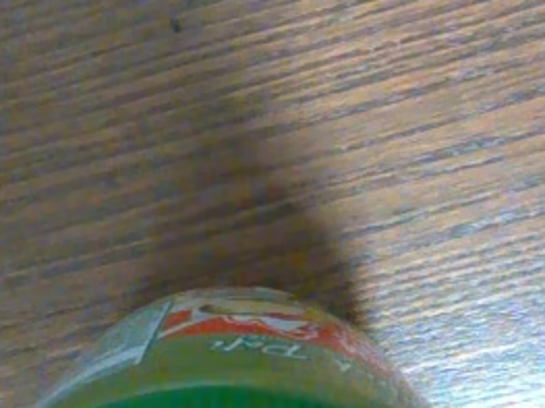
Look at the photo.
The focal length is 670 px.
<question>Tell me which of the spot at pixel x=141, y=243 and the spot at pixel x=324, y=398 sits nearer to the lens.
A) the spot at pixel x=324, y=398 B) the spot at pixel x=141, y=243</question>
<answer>A</answer>
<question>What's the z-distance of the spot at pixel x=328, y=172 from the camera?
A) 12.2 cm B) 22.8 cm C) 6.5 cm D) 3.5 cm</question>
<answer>A</answer>
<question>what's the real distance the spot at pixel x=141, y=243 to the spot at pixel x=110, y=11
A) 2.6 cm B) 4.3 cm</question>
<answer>B</answer>
